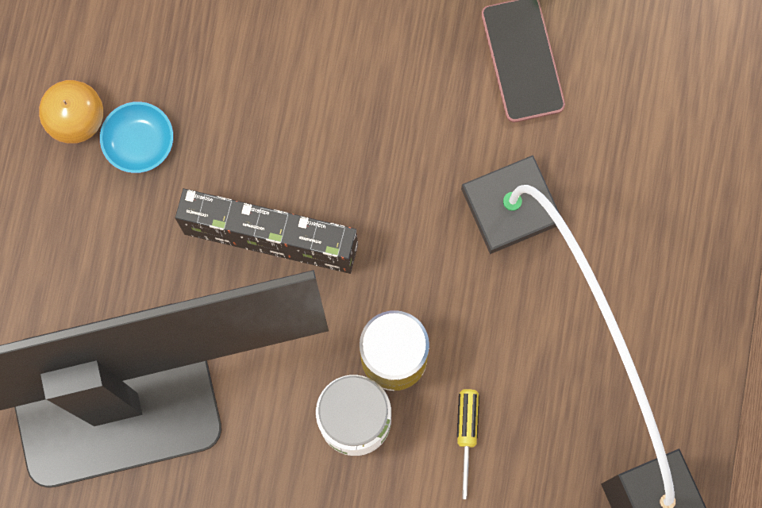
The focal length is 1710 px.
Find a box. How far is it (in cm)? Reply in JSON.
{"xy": [267, 231], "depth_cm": 186.3}
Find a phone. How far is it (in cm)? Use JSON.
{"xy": [522, 59], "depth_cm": 198.3}
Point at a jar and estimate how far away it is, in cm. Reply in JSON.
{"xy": [354, 415], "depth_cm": 180.9}
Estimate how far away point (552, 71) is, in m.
1.980
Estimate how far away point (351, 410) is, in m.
1.810
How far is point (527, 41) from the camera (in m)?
1.988
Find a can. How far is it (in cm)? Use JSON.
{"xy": [394, 350], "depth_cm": 181.5}
